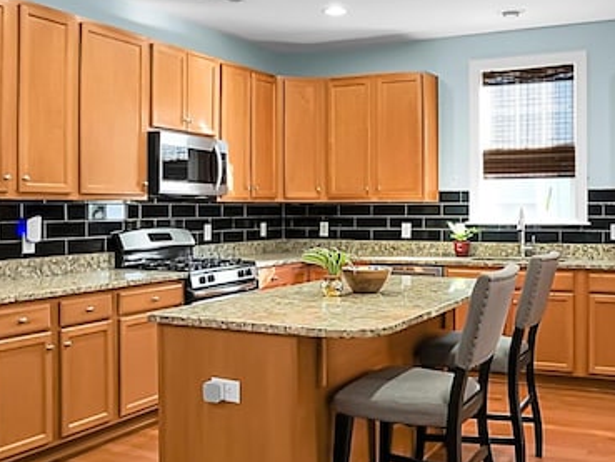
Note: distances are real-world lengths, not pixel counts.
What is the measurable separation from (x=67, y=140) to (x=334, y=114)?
8.10 ft

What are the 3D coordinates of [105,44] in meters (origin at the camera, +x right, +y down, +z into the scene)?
(-1.17, -1.08, 4.46)

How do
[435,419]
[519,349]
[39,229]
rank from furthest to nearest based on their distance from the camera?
[39,229]
[519,349]
[435,419]

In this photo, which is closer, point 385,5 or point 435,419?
point 435,419

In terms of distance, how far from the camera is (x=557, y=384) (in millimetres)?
5285

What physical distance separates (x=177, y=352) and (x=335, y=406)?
61cm

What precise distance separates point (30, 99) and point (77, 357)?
135 centimetres

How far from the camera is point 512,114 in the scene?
19.1 feet

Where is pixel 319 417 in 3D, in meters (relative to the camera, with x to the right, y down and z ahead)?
(0.04, 0.66, 2.73)

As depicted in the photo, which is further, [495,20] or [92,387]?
[495,20]

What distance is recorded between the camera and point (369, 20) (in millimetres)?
5541

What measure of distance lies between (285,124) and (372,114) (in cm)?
72

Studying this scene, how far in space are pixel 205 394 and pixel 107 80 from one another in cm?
241

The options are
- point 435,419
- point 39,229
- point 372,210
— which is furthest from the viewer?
point 372,210

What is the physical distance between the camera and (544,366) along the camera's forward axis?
5196 mm

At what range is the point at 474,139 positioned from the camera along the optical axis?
5943 millimetres

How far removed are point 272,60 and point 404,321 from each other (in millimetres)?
4485

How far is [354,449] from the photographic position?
3.03 metres

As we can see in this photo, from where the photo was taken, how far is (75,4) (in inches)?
182

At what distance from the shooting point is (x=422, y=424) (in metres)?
2.61

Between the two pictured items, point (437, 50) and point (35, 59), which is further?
point (437, 50)

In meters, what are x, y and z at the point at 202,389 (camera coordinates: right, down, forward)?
(-0.37, 0.56, 2.77)

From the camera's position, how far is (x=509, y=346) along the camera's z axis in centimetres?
358
